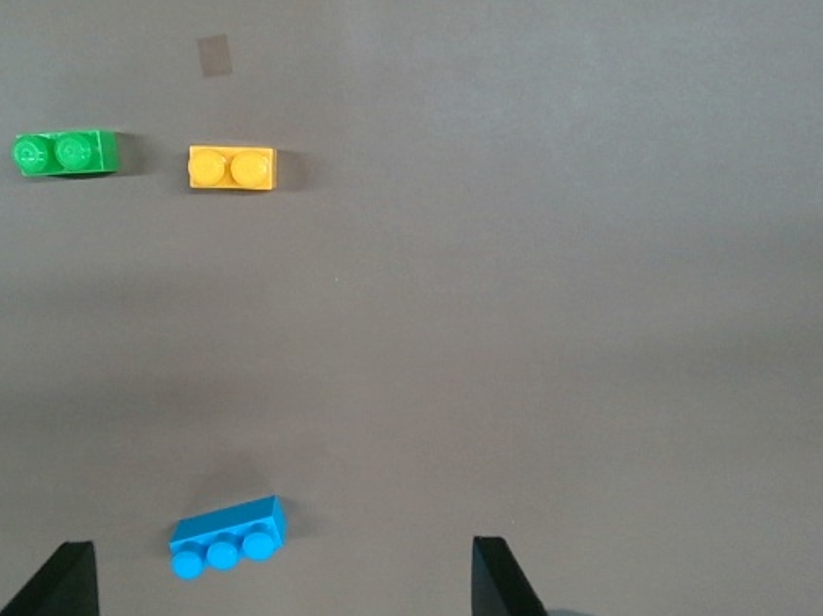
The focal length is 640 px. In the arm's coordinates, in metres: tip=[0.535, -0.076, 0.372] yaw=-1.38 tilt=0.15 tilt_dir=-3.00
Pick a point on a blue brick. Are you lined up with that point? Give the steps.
Blue brick: pixel (228, 536)
Where the gripper would land: (317, 280)
Error right in the image ≈ -0.082 m
Error up in the image ≈ -0.217 m
Image right, in the arm's axes = (cos(yaw), sin(yaw)) = (cos(-1.38), sin(-1.38)) = (0.190, -0.982)
Image up, in the arm's axes = (-sin(yaw), cos(yaw)) = (0.982, 0.190)
Move = error right × image right + error up × image up = -0.082 × (0.190, -0.982) + (-0.217) × (0.982, 0.190) = (-0.229, 0.039) m
Goal = tip + move = (0.535, -0.076) + (-0.229, 0.039) = (0.306, -0.037) m
Length of the move = √((-0.229)² + 0.039²) = 0.232 m
Lined up (within 0.02 m)? 0.232 ≥ 0.02, so no
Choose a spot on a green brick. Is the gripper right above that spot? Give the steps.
Green brick: pixel (67, 156)
Where the gripper would land: (317, 280)
Error right in the image ≈ -0.176 m
Error up in the image ≈ 0.105 m
Image right, in the arm's axes = (cos(yaw), sin(yaw)) = (cos(-1.38), sin(-1.38)) = (0.190, -0.982)
Image up, in the arm's axes = (-sin(yaw), cos(yaw)) = (0.982, 0.190)
Move = error right × image right + error up × image up = -0.176 × (0.190, -0.982) + 0.105 × (0.982, 0.190) = (0.070, 0.193) m
Goal = tip + move = (0.535, -0.076) + (0.070, 0.193) = (0.605, 0.117) m
Length of the move = √(0.070² + 0.193²) = 0.205 m
Lined up (within 0.02 m)? 0.205 ≥ 0.02, so no
